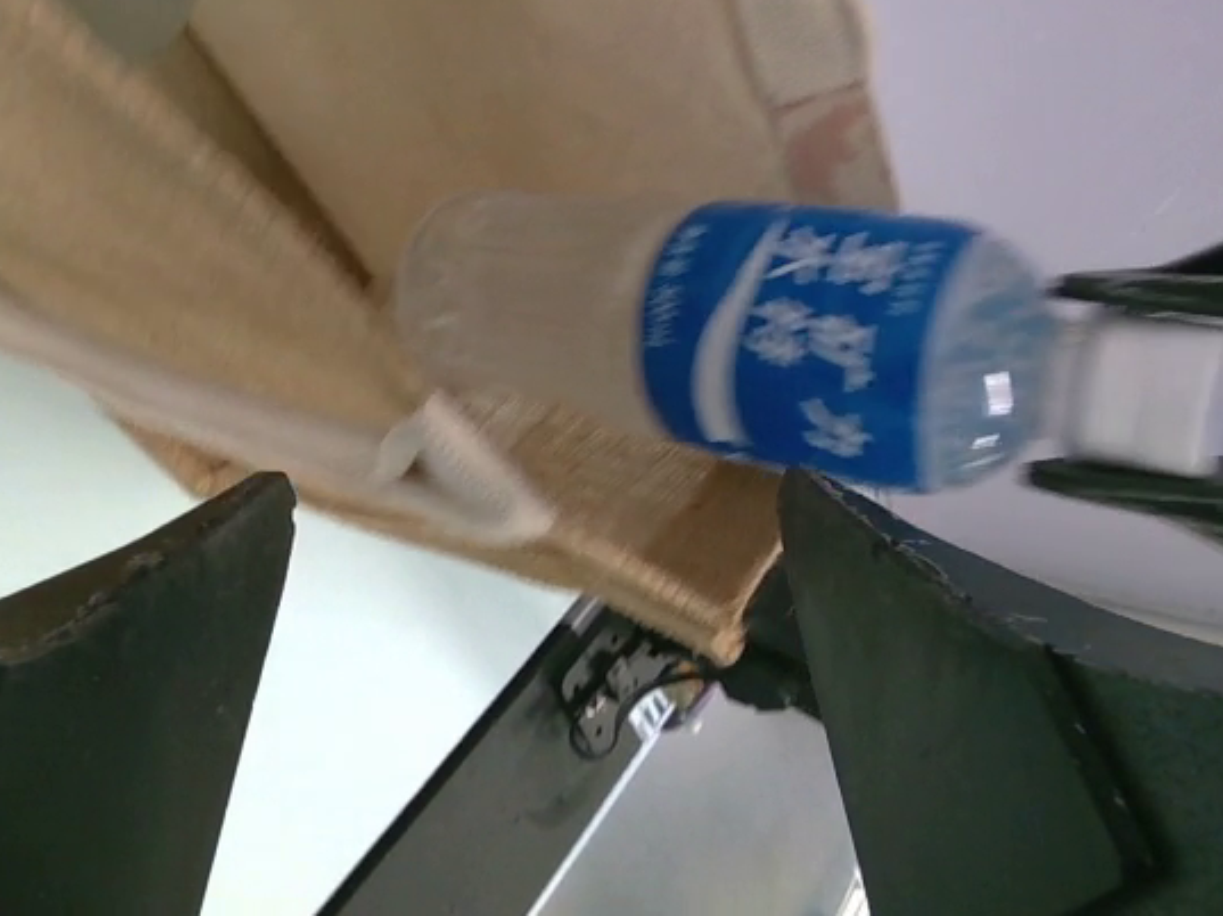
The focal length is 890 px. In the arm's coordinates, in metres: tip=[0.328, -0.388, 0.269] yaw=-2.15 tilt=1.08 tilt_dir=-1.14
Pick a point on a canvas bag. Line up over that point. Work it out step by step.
Canvas bag: pixel (447, 10)
Where the gripper would land: (475, 472)
Offset right in the image ≈ 0.095 m, after correcting for the viewing angle (in raw pixels, the point is left of the landing spot)
Offset up in the image ≈ 0.138 m
Image right, in the arm's axes = (cos(yaw), sin(yaw)) = (cos(-2.15), sin(-2.15)) = (-0.547, -0.837)
Image up, in the arm's axes = (-sin(yaw), cos(yaw)) = (0.837, -0.547)
Move = offset right × image right + offset up × image up = 0.095 × (-0.547, -0.837) + 0.138 × (0.837, -0.547) = (0.064, -0.155) m
Target = tip + move = (0.328, -0.388) + (0.064, -0.155) = (0.392, -0.543) m
Distance to move = √(0.064² + (-0.155)²) = 0.168 m
Lined up before moving (within 0.02 m)? 0.168 ≥ 0.02, so no
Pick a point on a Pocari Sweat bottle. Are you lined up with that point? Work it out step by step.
Pocari Sweat bottle: pixel (850, 345)
Where the gripper would land: (475, 472)
Offset right in the image ≈ 0.072 m
Offset up in the image ≈ 0.022 m
Image right, in the arm's axes = (cos(yaw), sin(yaw)) = (cos(-2.15), sin(-2.15)) = (-0.547, -0.837)
Image up, in the arm's axes = (-sin(yaw), cos(yaw)) = (0.837, -0.547)
Move = offset right × image right + offset up × image up = 0.072 × (-0.547, -0.837) + 0.022 × (0.837, -0.547) = (-0.021, -0.072) m
Target = tip + move = (0.328, -0.388) + (-0.021, -0.072) = (0.307, -0.460) m
Distance to move = √((-0.021)² + (-0.072)²) = 0.075 m
Lined up (within 0.02 m)? 0.075 ≥ 0.02, so no
